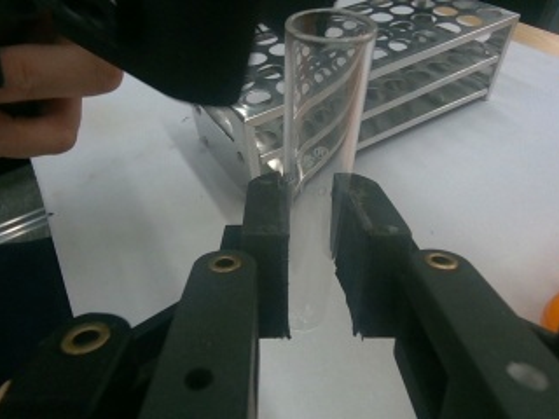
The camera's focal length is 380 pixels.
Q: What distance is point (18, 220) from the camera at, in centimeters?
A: The depth is 113.7cm.
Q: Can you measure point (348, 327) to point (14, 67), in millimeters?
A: Estimated: 186mm.
